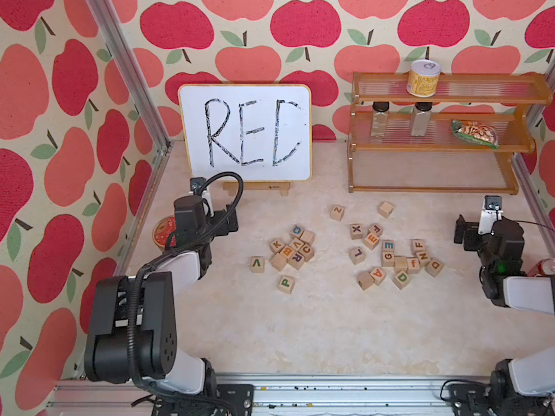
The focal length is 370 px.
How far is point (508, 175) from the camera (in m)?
1.111
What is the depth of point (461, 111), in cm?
118.3
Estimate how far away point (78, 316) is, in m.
0.842
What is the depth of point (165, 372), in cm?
45.9
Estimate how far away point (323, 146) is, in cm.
124.1
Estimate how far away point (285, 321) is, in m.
0.862
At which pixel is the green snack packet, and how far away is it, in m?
(480, 133), 0.965 m
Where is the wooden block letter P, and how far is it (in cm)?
(285, 284), 88.9 cm
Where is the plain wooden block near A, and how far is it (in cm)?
(364, 280), 90.9 cm
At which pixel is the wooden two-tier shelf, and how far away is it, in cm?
(474, 112), 117.1 cm
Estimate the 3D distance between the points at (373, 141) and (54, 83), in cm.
76.1
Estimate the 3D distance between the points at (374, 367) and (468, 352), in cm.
21.3
